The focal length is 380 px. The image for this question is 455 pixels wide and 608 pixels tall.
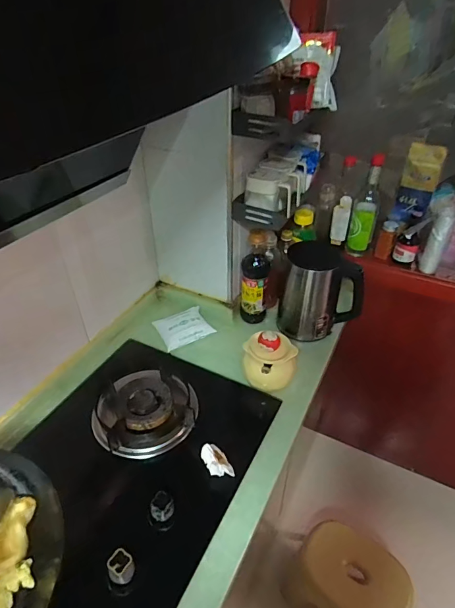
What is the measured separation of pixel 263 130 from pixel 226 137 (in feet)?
0.311

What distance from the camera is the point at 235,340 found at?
106.8 cm

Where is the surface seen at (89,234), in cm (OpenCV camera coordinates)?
(-31.3, -15.6, 87.0)

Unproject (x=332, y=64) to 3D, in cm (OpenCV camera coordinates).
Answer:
(23.8, -54.6, 88.7)

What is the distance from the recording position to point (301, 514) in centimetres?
145.5

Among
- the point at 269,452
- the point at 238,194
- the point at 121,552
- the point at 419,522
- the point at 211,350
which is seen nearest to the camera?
the point at 121,552

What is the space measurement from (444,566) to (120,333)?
1546 millimetres

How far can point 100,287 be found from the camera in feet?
3.162

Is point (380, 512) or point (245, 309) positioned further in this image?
point (380, 512)

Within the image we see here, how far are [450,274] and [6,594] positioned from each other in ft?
3.940

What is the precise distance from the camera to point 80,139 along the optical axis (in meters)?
0.933

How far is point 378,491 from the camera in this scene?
1.594m

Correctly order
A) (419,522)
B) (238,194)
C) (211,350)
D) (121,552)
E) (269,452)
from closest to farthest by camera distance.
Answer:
(121,552), (269,452), (238,194), (211,350), (419,522)

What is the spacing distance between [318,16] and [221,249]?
22.39 inches

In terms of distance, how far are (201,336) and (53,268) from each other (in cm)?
39.9

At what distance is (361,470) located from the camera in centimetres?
162.1

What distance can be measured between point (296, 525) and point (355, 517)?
299mm

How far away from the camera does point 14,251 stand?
749 millimetres

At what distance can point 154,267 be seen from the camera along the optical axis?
111.9cm

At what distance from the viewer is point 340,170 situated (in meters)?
1.086

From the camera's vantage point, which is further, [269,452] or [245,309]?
[245,309]

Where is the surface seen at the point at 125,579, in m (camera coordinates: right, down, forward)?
(-0.158, 0.426, 0.583)

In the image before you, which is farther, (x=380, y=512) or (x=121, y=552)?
(x=380, y=512)
